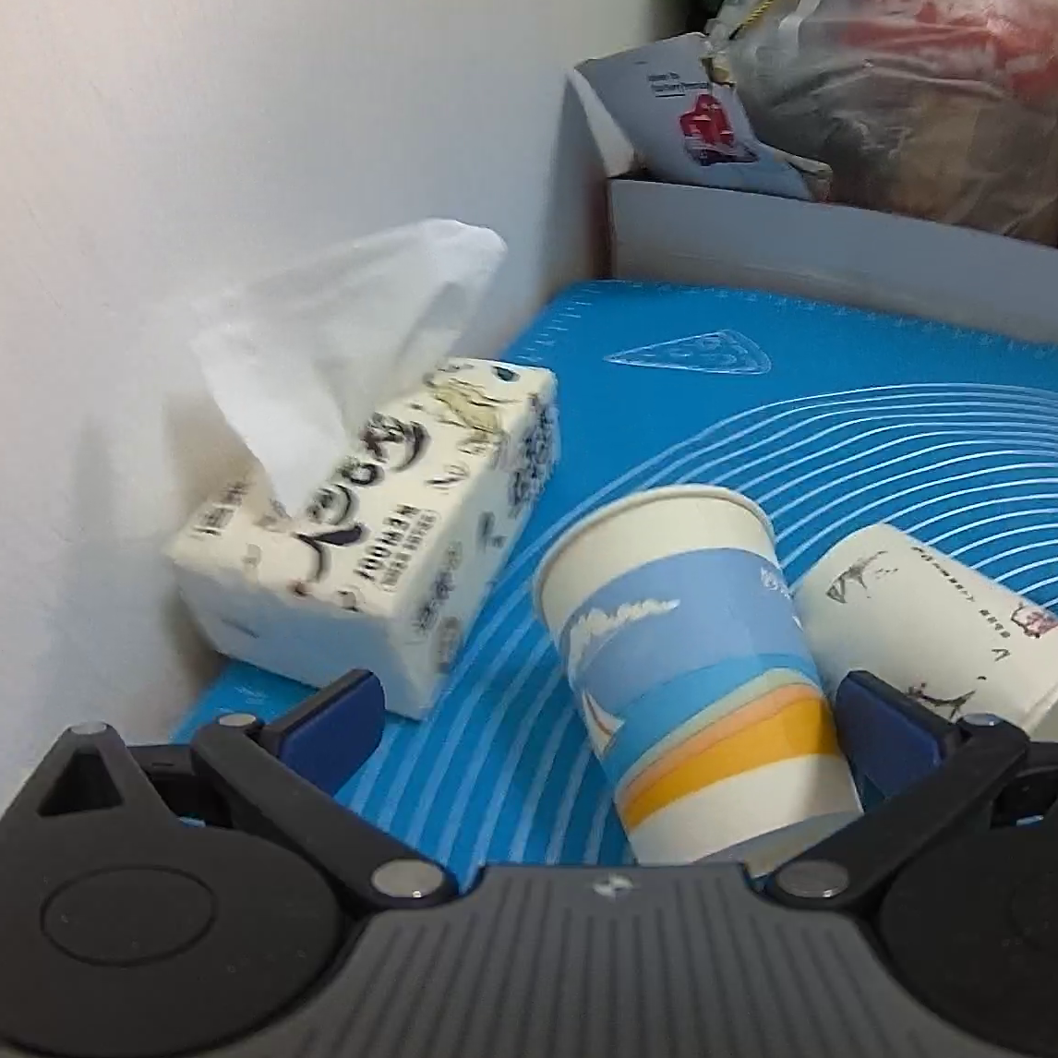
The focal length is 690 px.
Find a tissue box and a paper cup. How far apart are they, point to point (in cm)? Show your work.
Tissue box: at (378, 580), depth: about 17.4 cm
Paper cup: at (665, 601), depth: about 15.3 cm
Difference across the image: about 7.3 cm
Depth difference = 17.4 - 15.3 = 2.1 cm
Straight-line distance = sqrt(difference across the image^2 + depth difference^2) = sqrt(7.3^2 + 2.1^2) = 7.6 cm
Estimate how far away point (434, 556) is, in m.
0.187
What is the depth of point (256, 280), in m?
0.185
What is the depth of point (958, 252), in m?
0.375
